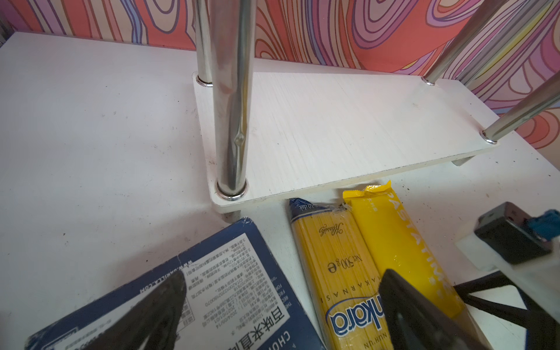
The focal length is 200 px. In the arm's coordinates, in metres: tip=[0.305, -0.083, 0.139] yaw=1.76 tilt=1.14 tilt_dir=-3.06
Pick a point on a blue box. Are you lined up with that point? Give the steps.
Blue box: pixel (230, 290)
Spot straight below the gripper: (262, 299)
Error right in the picture: about -0.023 m
Error up in the picture: about 0.004 m
Picture right, in the arm's axes = (cos(yaw), sin(yaw)) = (cos(1.76), sin(1.76)) = (-0.188, 0.982)
Picture up, in the arm's axes = (-sin(yaw), cos(yaw)) = (-0.982, -0.188)
Move = error right * picture right + error up * picture up = -0.023 * (-0.188, 0.982) + 0.004 * (-0.982, -0.188) = (0.000, -0.023) m
New position = tip + move = (0.305, -0.083) + (0.000, -0.023) = (0.305, -0.106) m
Length of the move = sqrt(0.000^2 + (-0.023)^2) = 0.023 m
Lined up (within 0.02 m)? 0.023 >= 0.02, so no
